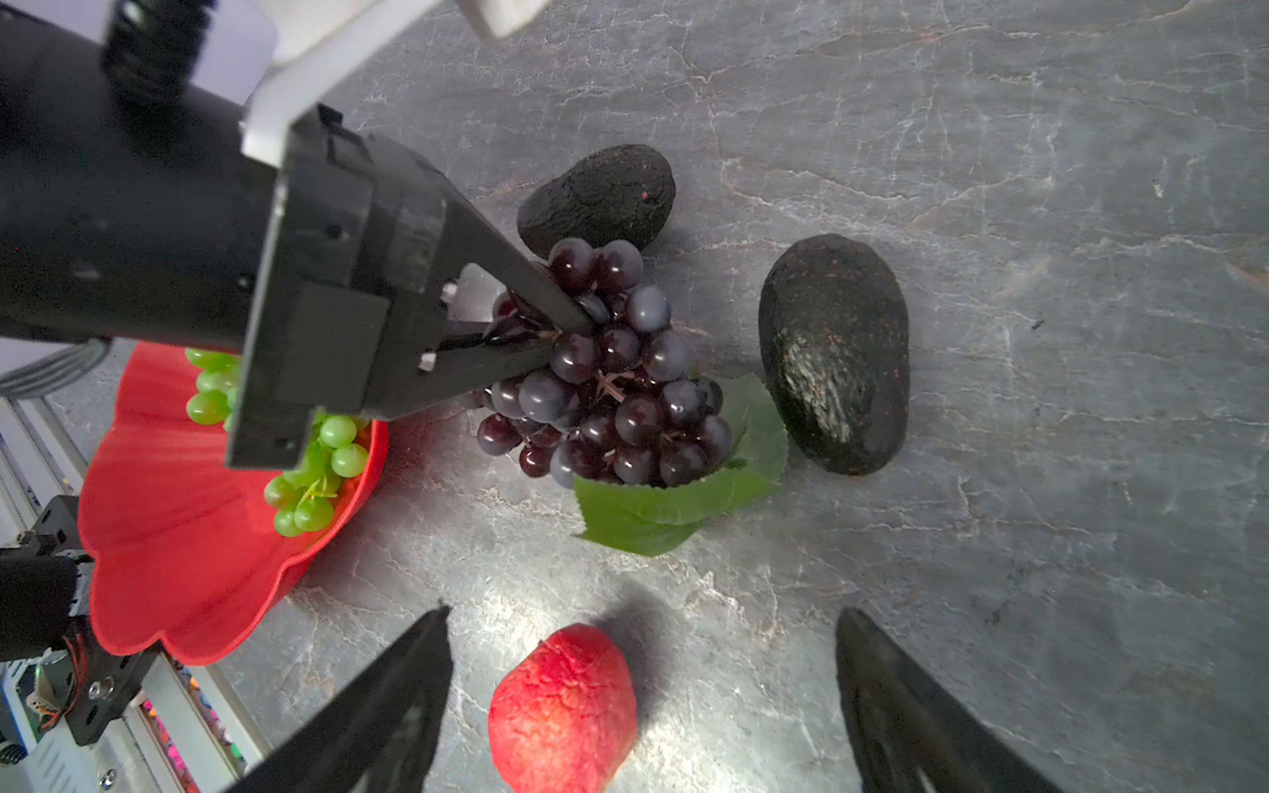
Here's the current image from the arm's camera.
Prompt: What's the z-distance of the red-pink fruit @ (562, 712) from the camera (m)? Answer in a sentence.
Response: The red-pink fruit @ (562, 712) appears at a camera distance of 0.16 m.

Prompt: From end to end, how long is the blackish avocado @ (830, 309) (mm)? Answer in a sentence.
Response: The actual length of the blackish avocado @ (830, 309) is close to 88 mm.

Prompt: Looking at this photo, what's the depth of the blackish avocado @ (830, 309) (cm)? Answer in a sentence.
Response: From the viewpoint of this photo, the blackish avocado @ (830, 309) is 17 cm away.

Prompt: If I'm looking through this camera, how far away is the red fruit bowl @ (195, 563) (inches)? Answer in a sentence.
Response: The estimated depth of the red fruit bowl @ (195, 563) from the camera is 11 in.

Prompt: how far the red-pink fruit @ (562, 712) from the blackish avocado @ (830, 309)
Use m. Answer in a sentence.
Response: The vector from the red-pink fruit @ (562, 712) to the blackish avocado @ (830, 309) has a length of 0.17 m.

